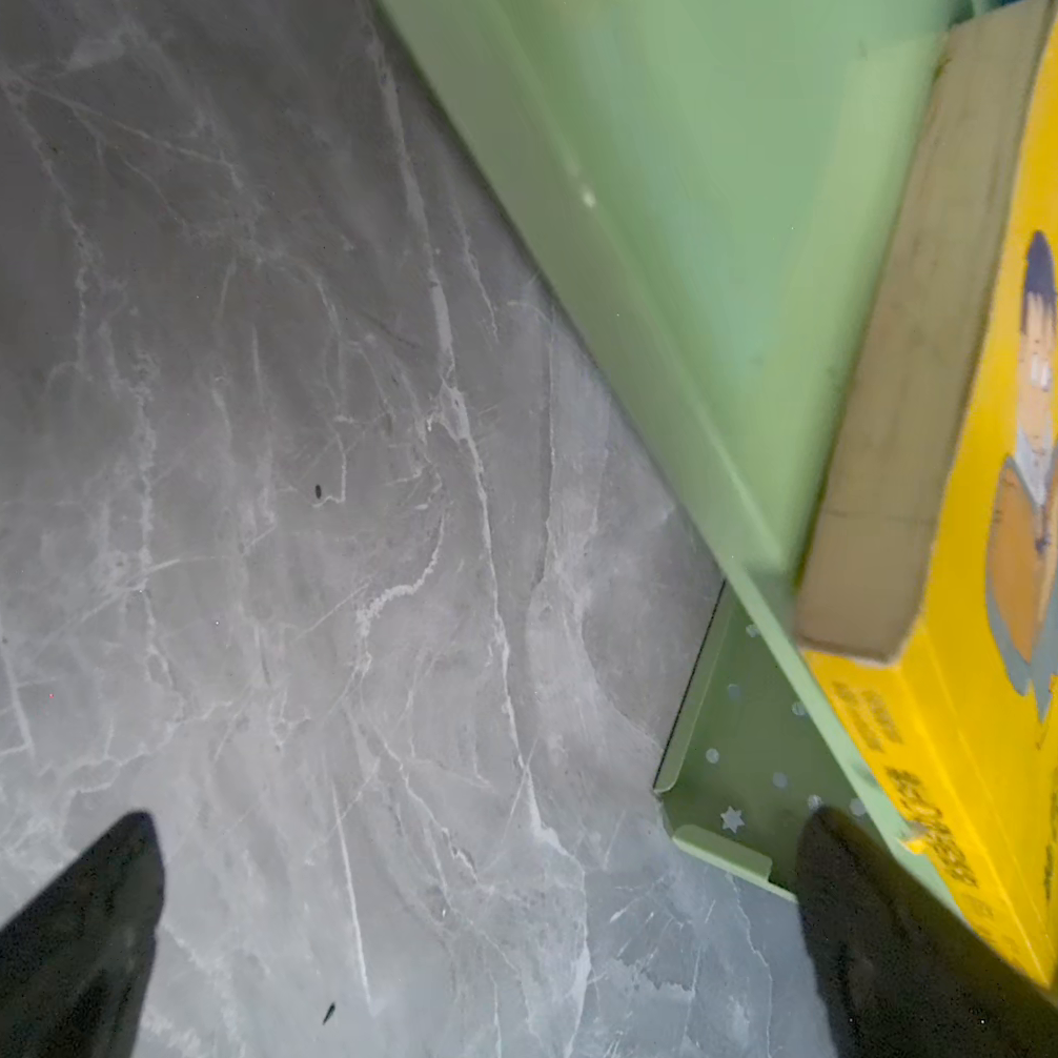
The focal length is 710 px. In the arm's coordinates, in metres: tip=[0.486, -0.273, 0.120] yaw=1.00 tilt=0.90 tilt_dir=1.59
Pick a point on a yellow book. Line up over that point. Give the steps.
Yellow book: at (983, 563)
Going straight down, the gripper lands at: (158, 683)
Offset right in the image ≈ 0.077 m
Offset up in the image ≈ 0.032 m
Image right, in the arm's axes = (cos(yaw), sin(yaw)) = (cos(1.00), sin(1.00)) = (0.540, 0.841)
Image up, in the arm's axes = (-sin(yaw), cos(yaw)) = (-0.841, 0.540)
Move = offset right × image right + offset up × image up = 0.077 × (0.540, 0.841) + 0.032 × (-0.841, 0.540) = (0.015, 0.082) m
New position = tip + move = (0.486, -0.273) + (0.015, 0.082) = (0.501, -0.191) m
Distance to move = √(0.015² + 0.082²) = 0.083 m
Lined up before moving (within 0.02 m)? 0.083 ≥ 0.02, so no
